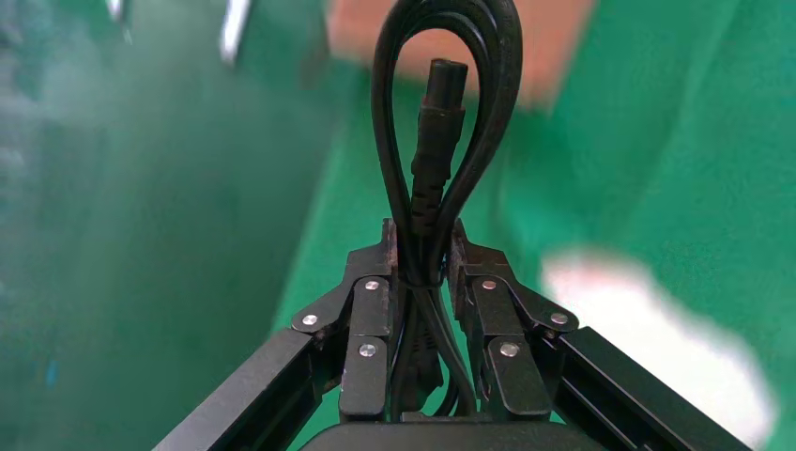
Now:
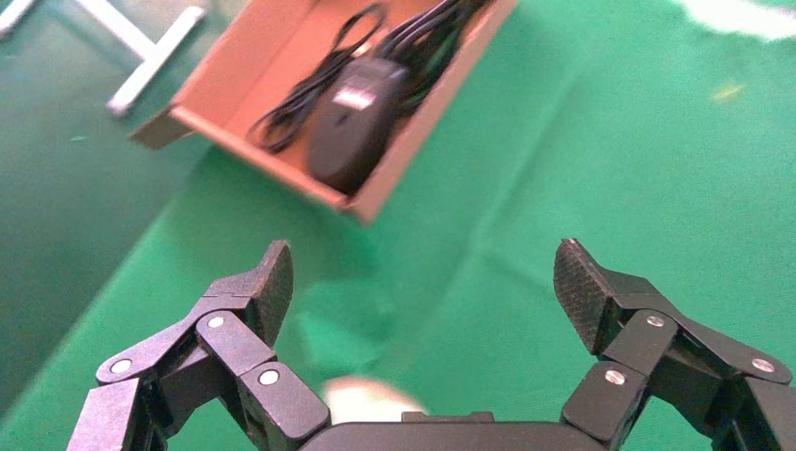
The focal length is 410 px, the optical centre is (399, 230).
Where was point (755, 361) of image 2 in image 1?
on the gripper
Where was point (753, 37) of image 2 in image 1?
out of view
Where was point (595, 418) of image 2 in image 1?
on the gripper
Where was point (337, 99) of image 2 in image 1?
out of view
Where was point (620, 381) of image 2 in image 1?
on the gripper
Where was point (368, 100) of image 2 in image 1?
out of view
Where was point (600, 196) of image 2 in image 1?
out of view
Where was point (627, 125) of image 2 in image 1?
out of view
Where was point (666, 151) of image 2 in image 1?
out of view
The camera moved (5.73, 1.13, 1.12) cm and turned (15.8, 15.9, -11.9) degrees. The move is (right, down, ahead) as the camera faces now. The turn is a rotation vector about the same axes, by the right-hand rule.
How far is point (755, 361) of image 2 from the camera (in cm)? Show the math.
Match in image 1: it moves with the camera, so can't triangulate
Estimated depth ≈ 9.2 cm
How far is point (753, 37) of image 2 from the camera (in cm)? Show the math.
Match in image 1: out of view, so can't triangulate
Estimated depth ≈ 29.2 cm
